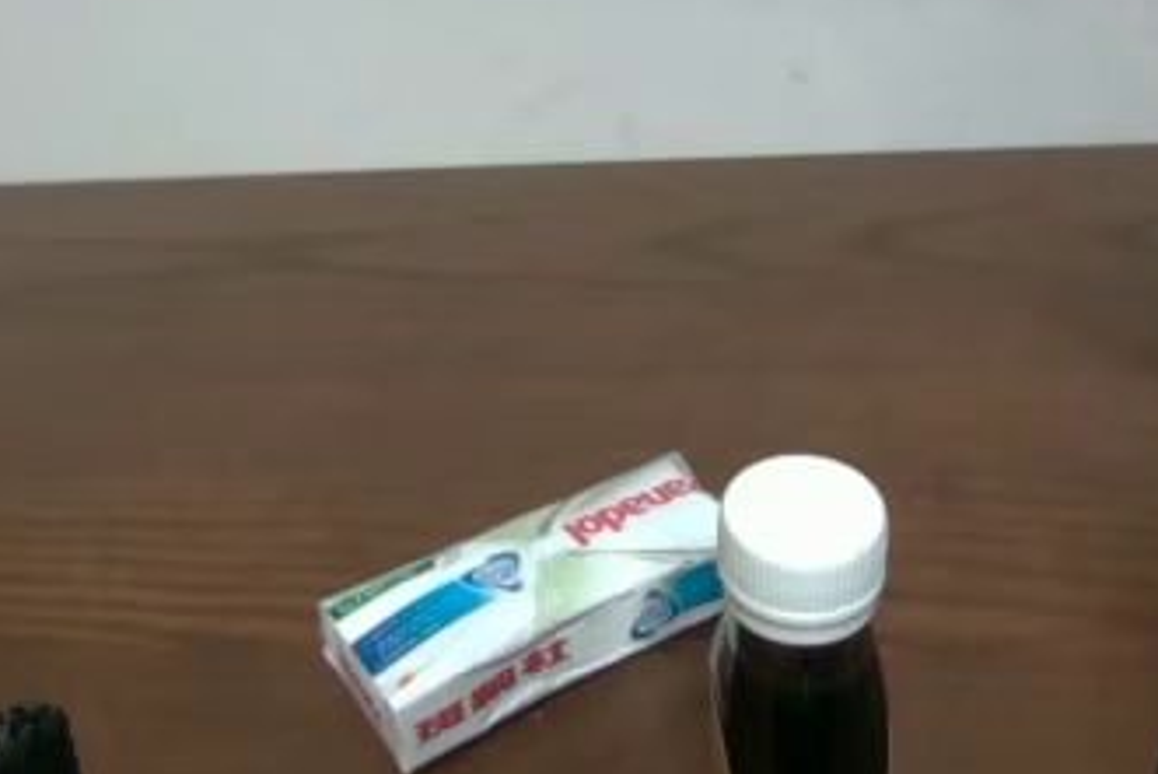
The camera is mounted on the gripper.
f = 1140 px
Operator: To centre the bottle at (799, 695) in a zoomed-in view, which direction should the view window pan, left or right?
Robot: right
Operator: If a horizontal line sweeps down the photo from its top edge, which would it touch first, the bottle at (799, 695) or the white cap at (806, 513)?
Robot: the white cap
Operator: If this photo were cropped to just its left half, would most of the bottle at (799, 695) survive the crop?
Robot: no
